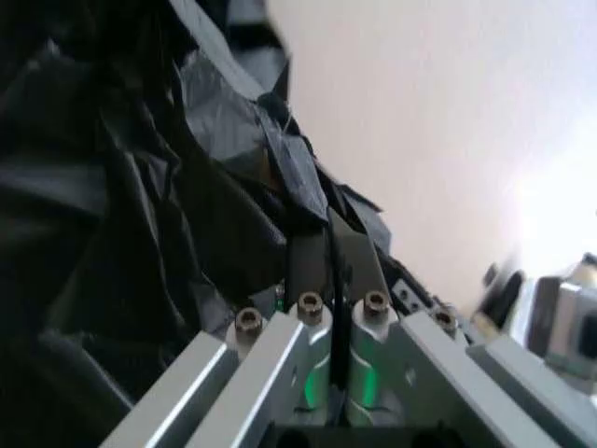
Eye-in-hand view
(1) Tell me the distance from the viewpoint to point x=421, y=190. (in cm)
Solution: ~91.5 centimeters
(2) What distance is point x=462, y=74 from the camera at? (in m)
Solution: ~0.803 meters
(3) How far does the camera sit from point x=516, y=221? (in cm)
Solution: ~140.9 centimeters
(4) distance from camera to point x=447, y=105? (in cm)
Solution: ~82.3 centimeters
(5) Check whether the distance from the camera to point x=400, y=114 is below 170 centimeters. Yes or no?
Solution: yes
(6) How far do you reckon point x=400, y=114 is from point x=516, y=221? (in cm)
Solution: ~105.7 centimeters
